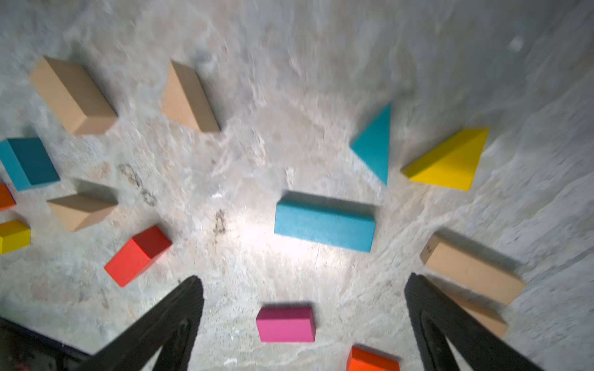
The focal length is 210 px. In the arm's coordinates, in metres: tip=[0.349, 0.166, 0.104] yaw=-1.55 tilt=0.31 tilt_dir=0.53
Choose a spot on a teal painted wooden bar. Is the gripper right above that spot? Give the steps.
Teal painted wooden bar: pixel (314, 223)
Spot straight below the gripper: (320, 222)
Error right in the image: about -0.005 m
Error up in the image: about -0.001 m
Image right, in the arm's axes = (cos(yaw), sin(yaw)) = (cos(-1.55), sin(-1.55)) = (0.021, -1.000)
Image up, in the arm's axes = (-sin(yaw), cos(yaw)) = (1.000, 0.021)
Move = error right * image right + error up * image up = -0.005 * (0.021, -1.000) + (-0.001) * (1.000, 0.021) = (-0.001, 0.005) m
New position = tip + move = (0.349, 0.166) + (-0.001, 0.005) = (0.348, 0.171) m
Length of the move = sqrt((-0.001)^2 + 0.005^2) = 0.005 m
Lined up (within 0.02 m)? 0.005 < 0.02, so yes
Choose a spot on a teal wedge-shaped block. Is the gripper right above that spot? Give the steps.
Teal wedge-shaped block: pixel (370, 146)
Spot straight below the gripper: (320, 222)
Error right in the image: about 0.037 m
Error up in the image: about 0.064 m
Image right, in the arm's axes = (cos(yaw), sin(yaw)) = (cos(-1.55), sin(-1.55)) = (0.021, -1.000)
Image up, in the arm's axes = (-sin(yaw), cos(yaw)) = (1.000, 0.021)
Move = error right * image right + error up * image up = 0.037 * (0.021, -1.000) + 0.064 * (1.000, 0.021) = (0.065, -0.036) m
New position = tip + move = (0.349, 0.166) + (0.065, -0.036) = (0.414, 0.130) m
Length of the move = sqrt(0.065^2 + (-0.036)^2) = 0.074 m
Lined up (within 0.02 m)? 0.074 >= 0.02, so no
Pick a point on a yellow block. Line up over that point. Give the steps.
Yellow block: pixel (446, 168)
Spot straight below the gripper: (320, 222)
Error right in the image: about 0.091 m
Error up in the image: about 0.050 m
Image right, in the arm's axes = (cos(yaw), sin(yaw)) = (cos(-1.55), sin(-1.55)) = (0.021, -1.000)
Image up, in the arm's axes = (-sin(yaw), cos(yaw)) = (1.000, 0.021)
Move = error right * image right + error up * image up = 0.091 * (0.021, -1.000) + 0.050 * (1.000, 0.021) = (0.052, -0.090) m
New position = tip + move = (0.349, 0.166) + (0.052, -0.090) = (0.401, 0.076) m
Length of the move = sqrt(0.052^2 + (-0.090)^2) = 0.104 m
Lined up to begin with (within 0.02 m)? 0.104 >= 0.02, so no
